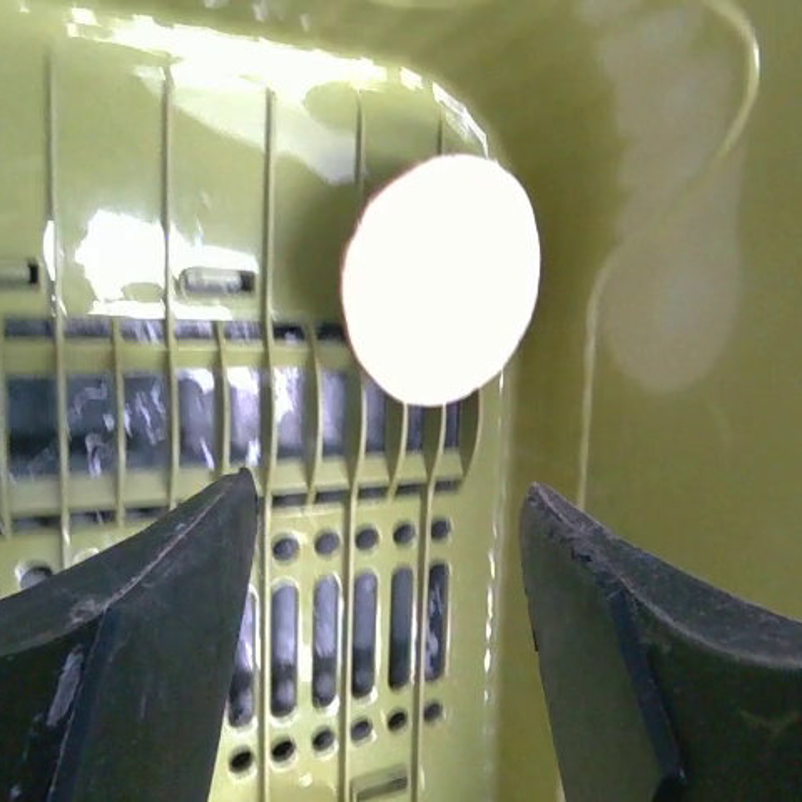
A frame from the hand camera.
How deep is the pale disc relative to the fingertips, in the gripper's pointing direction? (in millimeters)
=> Approximately 100 mm.
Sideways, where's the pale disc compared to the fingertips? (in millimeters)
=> Right by 17 mm.
